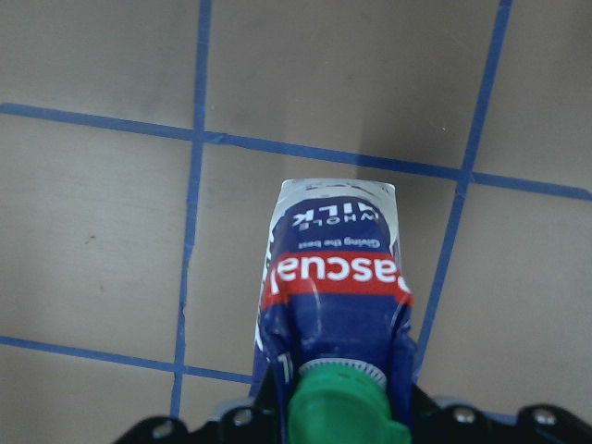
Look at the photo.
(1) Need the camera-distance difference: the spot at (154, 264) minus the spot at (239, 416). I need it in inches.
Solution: It's 11.9 in farther away.
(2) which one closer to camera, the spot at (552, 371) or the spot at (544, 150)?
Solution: The spot at (544, 150) sits closer.
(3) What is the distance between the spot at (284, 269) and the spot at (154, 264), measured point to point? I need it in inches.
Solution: Somewhere around 12.1 in.
